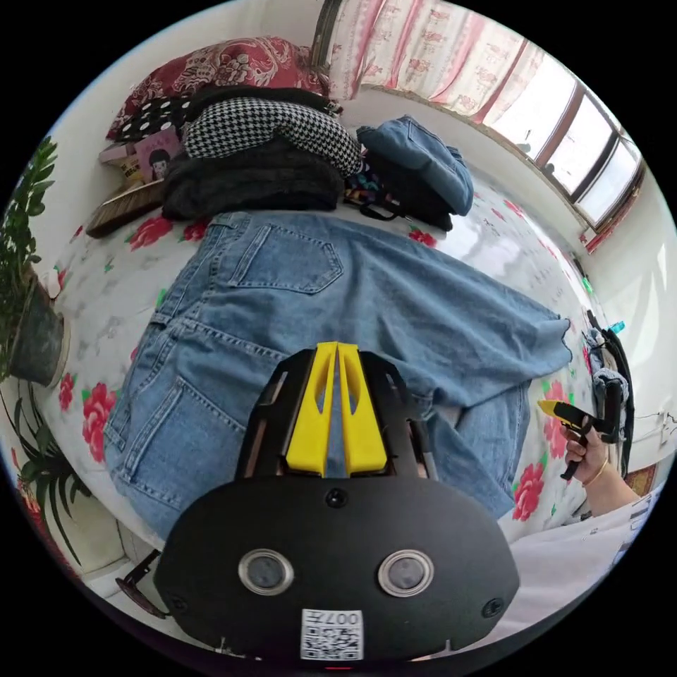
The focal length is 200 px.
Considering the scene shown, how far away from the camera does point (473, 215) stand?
1.989ft

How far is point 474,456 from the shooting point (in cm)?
25.2

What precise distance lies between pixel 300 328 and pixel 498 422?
388mm

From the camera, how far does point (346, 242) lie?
0.366 meters

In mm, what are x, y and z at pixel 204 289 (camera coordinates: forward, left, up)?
(266, 215, 86)

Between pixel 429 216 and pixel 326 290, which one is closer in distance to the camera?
pixel 326 290

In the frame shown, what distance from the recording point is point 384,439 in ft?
0.225

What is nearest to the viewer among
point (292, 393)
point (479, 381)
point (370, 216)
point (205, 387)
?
point (292, 393)

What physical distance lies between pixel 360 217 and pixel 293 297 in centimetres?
30.7

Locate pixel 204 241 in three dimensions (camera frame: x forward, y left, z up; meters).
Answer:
(0.311, 0.269, 0.203)

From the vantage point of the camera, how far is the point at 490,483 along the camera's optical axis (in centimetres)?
23.8

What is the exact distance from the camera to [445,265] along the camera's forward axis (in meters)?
0.410

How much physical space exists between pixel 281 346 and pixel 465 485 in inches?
14.13

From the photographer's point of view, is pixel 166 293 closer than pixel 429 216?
Yes

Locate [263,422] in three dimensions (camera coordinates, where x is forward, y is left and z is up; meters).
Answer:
(0.072, 0.030, -0.031)

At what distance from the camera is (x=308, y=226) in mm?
369

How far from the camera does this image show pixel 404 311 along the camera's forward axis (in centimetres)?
33.3

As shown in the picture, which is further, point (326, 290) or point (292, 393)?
point (326, 290)

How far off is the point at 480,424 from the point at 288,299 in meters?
0.380

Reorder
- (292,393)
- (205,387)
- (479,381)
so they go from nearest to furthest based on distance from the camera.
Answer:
(292,393)
(205,387)
(479,381)

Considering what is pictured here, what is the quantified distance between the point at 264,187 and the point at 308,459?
499 millimetres

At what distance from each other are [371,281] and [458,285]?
0.646 ft

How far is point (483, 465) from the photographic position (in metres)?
0.250
